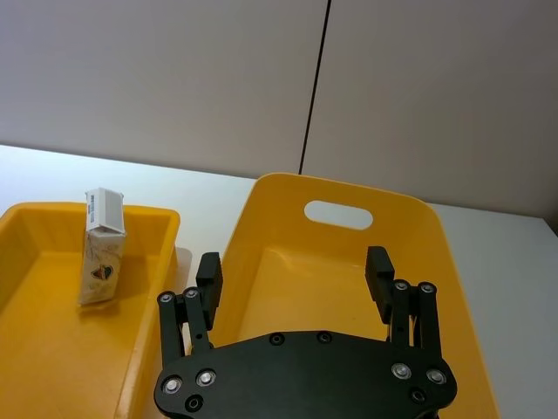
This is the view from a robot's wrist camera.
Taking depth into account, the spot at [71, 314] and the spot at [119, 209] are 12.5 cm apart.
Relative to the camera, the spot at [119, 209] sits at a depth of 33.6 cm.
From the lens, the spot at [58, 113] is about 51.9 cm away.
